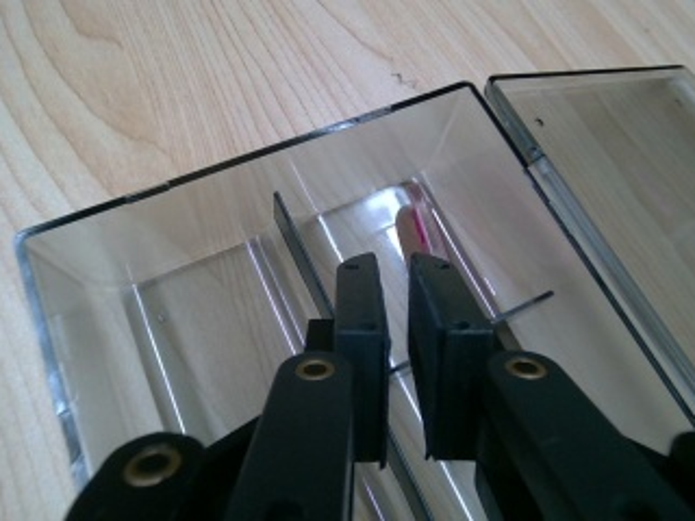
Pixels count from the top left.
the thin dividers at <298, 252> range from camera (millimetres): 148
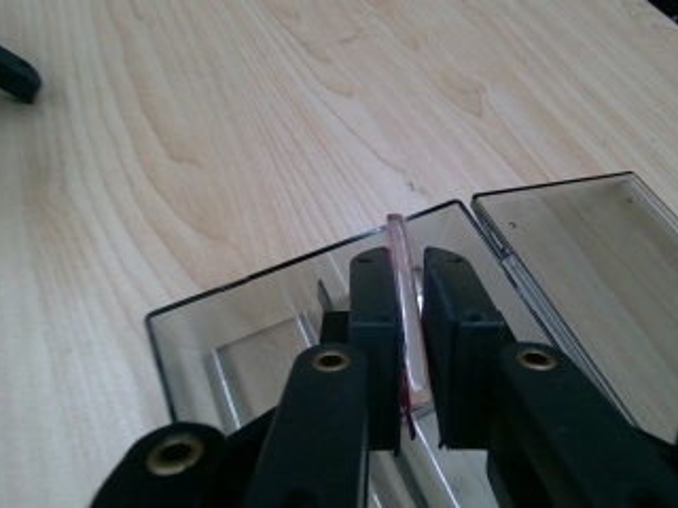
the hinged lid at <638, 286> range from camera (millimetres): 214
